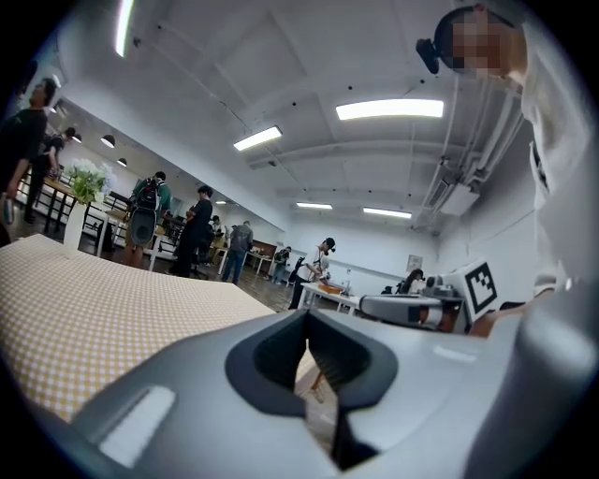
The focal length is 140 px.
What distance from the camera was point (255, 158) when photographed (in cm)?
369.4

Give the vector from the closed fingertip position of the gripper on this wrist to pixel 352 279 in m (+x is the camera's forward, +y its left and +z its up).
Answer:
(4.260, -1.632, -1.278)

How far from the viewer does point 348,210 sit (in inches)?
183.53

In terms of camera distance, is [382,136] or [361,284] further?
[361,284]

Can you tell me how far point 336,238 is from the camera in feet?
15.920

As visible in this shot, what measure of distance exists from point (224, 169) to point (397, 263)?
578.4 cm

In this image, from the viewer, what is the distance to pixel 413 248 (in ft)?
12.282

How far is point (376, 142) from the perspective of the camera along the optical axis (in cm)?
208.5

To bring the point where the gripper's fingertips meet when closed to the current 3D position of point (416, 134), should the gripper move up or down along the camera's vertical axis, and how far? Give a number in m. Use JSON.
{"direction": "up", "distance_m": 1.808}

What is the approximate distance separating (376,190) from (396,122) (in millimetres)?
1892

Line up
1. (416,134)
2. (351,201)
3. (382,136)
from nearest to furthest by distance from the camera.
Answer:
(416,134) < (382,136) < (351,201)

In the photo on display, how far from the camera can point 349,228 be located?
4739mm

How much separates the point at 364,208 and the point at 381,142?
5.458ft

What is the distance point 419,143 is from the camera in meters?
1.614

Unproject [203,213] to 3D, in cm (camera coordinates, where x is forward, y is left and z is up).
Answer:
(207.9, 166.0, 42.0)

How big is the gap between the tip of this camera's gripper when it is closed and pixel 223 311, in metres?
0.623

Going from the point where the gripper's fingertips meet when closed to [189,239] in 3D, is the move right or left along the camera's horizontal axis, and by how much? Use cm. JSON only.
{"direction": "left", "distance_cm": 189.3}

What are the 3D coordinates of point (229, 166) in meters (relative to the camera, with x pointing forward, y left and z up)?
(3.492, 2.049, 2.035)

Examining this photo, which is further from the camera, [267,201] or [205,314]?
[267,201]

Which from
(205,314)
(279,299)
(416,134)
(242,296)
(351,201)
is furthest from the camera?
(351,201)

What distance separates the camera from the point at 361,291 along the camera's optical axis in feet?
13.665

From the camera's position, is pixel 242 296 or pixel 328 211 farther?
pixel 328 211

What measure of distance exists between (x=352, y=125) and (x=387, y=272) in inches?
158.36

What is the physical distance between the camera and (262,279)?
4675mm

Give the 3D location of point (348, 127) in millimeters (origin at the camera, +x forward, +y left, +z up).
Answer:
(2112, -846, 2026)

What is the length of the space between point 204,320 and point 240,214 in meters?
6.139

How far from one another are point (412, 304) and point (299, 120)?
10.589 ft
